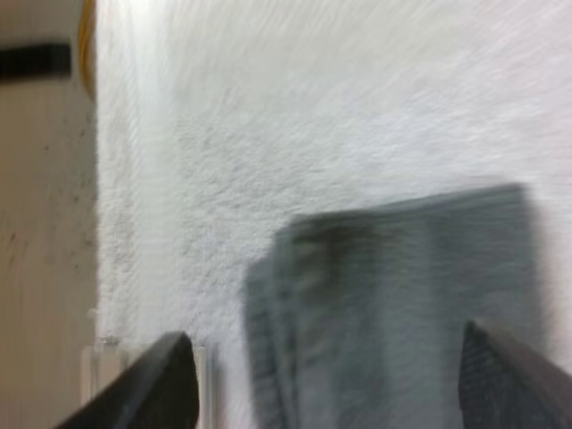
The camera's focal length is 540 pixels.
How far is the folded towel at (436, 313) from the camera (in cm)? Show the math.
Real size ≈ 14.5 cm
Edges: (244, 345), (545, 295)
Size in the image = √((545 - 244)² + (345 - 295)²) = 305 px
Distance from the camera = focal length × real size / size in the image = 540 × 14.5 / 305 = 25.7 cm
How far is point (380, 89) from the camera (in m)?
0.264
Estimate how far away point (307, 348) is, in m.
0.268
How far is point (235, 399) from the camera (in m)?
0.279
